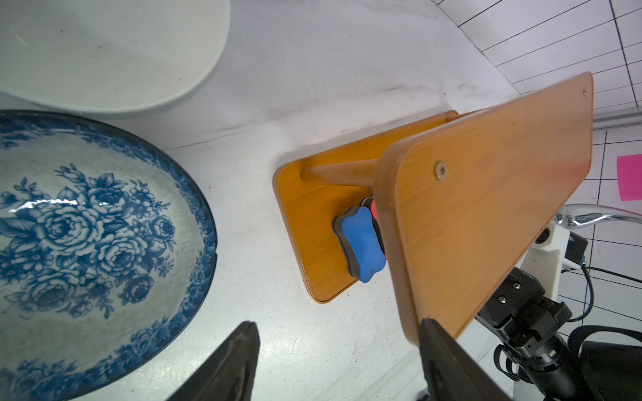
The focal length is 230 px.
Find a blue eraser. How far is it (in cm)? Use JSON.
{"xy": [353, 227], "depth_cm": 21.6}
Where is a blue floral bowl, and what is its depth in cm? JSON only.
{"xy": [108, 231], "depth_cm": 13.9}
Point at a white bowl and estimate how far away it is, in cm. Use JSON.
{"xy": [110, 56], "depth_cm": 14.1}
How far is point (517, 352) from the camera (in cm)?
22.2
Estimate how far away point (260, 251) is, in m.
0.199
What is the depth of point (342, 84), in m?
0.235
